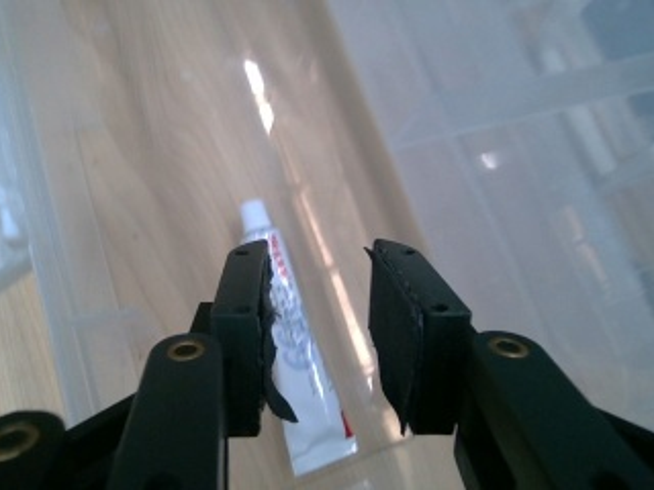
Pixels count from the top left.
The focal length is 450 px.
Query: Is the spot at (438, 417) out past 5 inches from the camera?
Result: Nope
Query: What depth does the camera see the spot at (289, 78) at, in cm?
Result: 27.6 centimetres
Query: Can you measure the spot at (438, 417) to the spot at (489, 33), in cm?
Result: 32.5 centimetres
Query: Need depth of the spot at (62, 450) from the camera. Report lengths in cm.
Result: 5.2 centimetres
